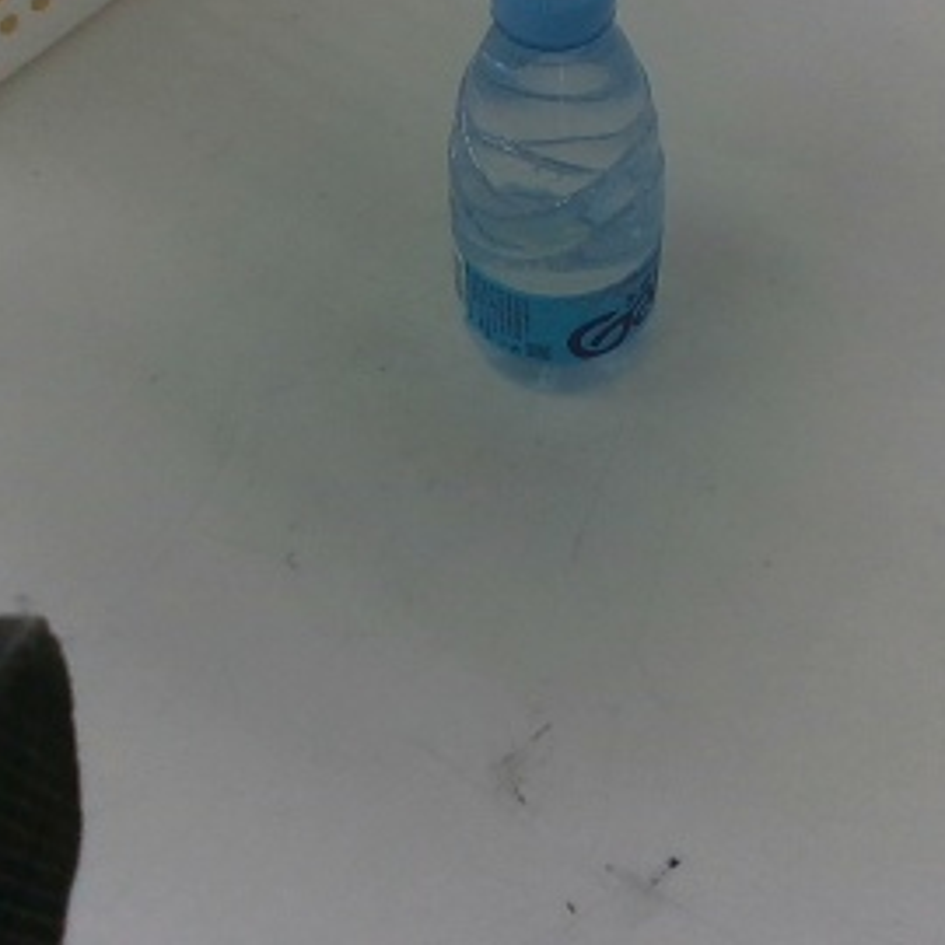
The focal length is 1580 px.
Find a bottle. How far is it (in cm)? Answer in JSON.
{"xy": [558, 152], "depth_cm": 43.9}
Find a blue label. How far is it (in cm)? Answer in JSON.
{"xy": [551, 330], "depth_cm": 49.9}
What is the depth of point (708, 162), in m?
0.586
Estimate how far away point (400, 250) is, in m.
0.567
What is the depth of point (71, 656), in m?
0.487
